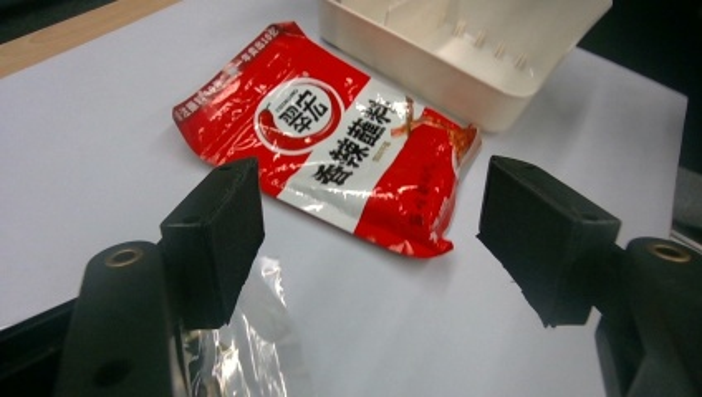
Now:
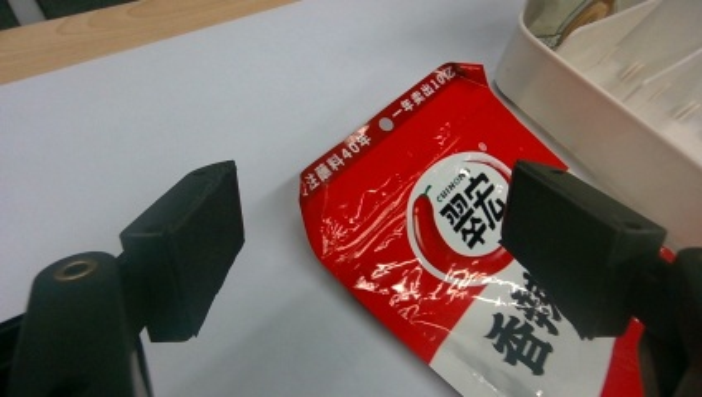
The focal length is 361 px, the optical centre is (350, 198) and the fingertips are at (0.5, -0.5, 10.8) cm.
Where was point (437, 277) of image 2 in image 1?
[280, 153]
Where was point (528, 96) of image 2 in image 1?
[340, 38]
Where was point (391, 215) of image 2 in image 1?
[245, 125]
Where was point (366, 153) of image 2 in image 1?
[221, 91]
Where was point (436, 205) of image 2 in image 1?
[275, 114]
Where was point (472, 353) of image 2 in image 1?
[303, 185]
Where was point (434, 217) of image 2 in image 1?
[274, 120]
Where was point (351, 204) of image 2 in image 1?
[216, 123]
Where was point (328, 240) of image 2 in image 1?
[204, 146]
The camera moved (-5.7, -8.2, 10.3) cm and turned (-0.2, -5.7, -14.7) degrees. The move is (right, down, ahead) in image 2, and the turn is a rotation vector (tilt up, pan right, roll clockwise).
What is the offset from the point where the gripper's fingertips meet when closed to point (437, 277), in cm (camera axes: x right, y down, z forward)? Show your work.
In image 1: (280, 153)
Lens distortion: small
Corrected for the turn = (280, 153) rotated by (0.2, 5.7, 14.7) degrees = (330, 141)
Disparity in y = 141 − 277 = -136 px
Pixels from centre = 141 − 198 = -57 px
Depth = (focal length × move down − pixels from centre × move ahead) ÷ disparity = (361 × (-8.2) − (-57) × 10.3) ÷ (-136) = (-2960.2 − (-587.1)) ÷ (-136) = -2373.1 ÷ (-136) = 17.4 cm
Right of the camera = (x − centre x) × depth ÷ focal length = (437 − 350) × 17.4 ÷ 361 = 4.2 cm
Down from the camera = (y − centre y) × depth ÷ focal length = (277 − 198) × 17.4 ÷ 361 = 3.8 cm
Offset = (right, down, depth) − fingertips = (4.2, 3.8, 17.4) − (0.5, -0.5, 10.8) = (3.7, 4.3, 6.6) cm
Would the fingertips close on that exact spot? no
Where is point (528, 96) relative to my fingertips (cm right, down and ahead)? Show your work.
In image 1: (340, 38)
Lens distortion: small
Corrected for the turn = (340, 38) rotated by (0.2, 5.7, 14.7) degrees = (417, 43)
Disparity in x = 417 − 528 = -111 px
Pixels from centre = 417 − 350 = 67 px
Depth = (focal length × move right − pixels from centre × move ahead) ÷ disparity = (361 × (-5.7) − 67 × 10.3) ÷ (-111) = (-2057.7 − 690.1) ÷ (-111) = -2747.8 ÷ (-111) = 24.8 cm
Right of the camera ≈ 12.4 cm
Down from the camera ≈ -7.1 cm
Offset = (right, down, depth) − fingertips = (12.4, -7.1, 24.8) − (0.5, -0.5, 10.8) = (11.9, -6.6, 14.0) cm
Would the fingertips close on that exact spot? no
